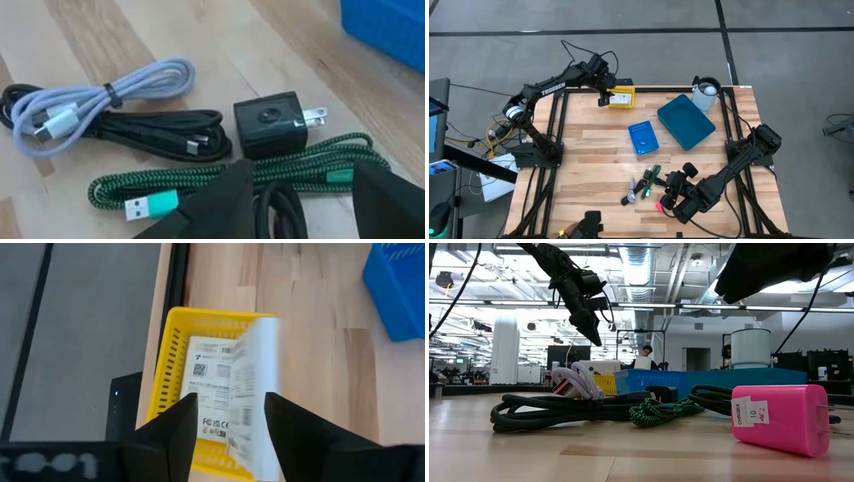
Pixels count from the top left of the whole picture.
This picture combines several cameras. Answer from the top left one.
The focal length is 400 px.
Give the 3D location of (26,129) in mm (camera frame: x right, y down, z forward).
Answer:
(-101, 5, 233)

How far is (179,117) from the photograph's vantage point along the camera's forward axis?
25.2 centimetres

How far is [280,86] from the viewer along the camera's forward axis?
27.5 cm

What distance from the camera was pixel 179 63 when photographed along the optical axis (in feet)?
0.886

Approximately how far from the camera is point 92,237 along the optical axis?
240mm

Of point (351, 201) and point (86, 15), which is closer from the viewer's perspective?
point (351, 201)

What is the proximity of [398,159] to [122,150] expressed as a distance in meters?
0.175

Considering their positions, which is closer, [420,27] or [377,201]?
[377,201]

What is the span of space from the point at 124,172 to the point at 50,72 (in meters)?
0.100

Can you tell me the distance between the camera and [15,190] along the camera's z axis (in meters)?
0.259

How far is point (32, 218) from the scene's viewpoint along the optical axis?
24.9cm

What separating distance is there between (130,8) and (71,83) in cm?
7.7

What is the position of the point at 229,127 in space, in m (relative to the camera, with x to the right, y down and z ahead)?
(0.012, 0.005, 0.264)

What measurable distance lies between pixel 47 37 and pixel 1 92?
5.2 cm

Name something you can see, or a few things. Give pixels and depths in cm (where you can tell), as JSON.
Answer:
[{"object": "green braided cable", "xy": [338, 155]}, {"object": "black charger plug", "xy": [267, 123], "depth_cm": 22.9}]

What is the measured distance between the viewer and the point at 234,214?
0.077 m

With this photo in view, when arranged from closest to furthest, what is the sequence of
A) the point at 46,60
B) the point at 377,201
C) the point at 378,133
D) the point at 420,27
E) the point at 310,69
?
the point at 377,201 → the point at 420,27 → the point at 378,133 → the point at 310,69 → the point at 46,60

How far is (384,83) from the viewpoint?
26.8cm
